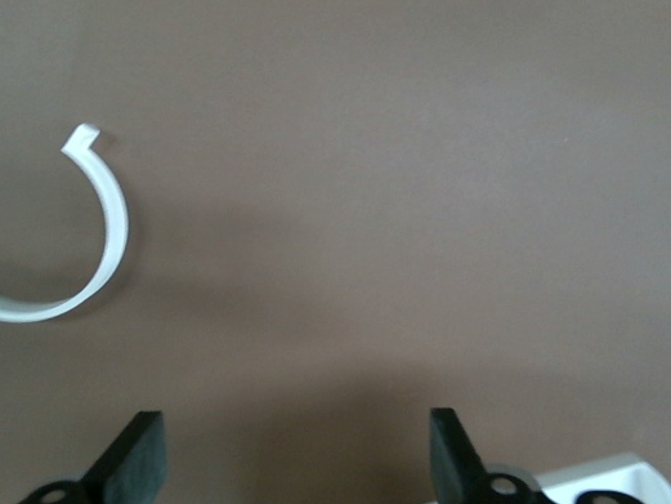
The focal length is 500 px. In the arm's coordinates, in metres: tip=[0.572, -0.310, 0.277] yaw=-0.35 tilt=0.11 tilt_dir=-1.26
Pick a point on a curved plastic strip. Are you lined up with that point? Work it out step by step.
Curved plastic strip: pixel (115, 232)
Going straight down, the gripper lands at: (297, 253)
Gap right in the image ≈ -0.150 m
Gap up in the image ≈ 0.025 m
Image right, in the arm's axes = (cos(yaw), sin(yaw)) = (cos(-0.35), sin(-0.35)) = (0.939, -0.343)
Image up, in the arm's axes = (-sin(yaw), cos(yaw)) = (0.343, 0.939)
Move = gap right × image right + gap up × image up = -0.150 × (0.939, -0.343) + 0.025 × (0.343, 0.939) = (-0.132, 0.075) m
New position = tip + move = (0.572, -0.310) + (-0.132, 0.075) = (0.440, -0.235) m
Length of the move = √((-0.132)² + 0.075²) = 0.152 m
Lined up (within 0.02 m)? 0.152 ≥ 0.02, so no
